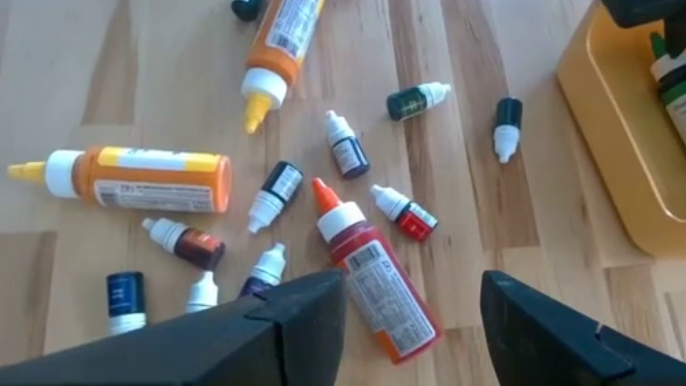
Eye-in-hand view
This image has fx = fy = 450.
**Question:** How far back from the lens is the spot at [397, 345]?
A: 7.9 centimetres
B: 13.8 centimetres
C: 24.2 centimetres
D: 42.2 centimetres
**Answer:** C

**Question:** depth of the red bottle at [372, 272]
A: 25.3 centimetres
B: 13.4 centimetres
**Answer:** A

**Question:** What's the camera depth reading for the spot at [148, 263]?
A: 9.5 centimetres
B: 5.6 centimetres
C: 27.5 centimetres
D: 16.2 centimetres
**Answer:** C

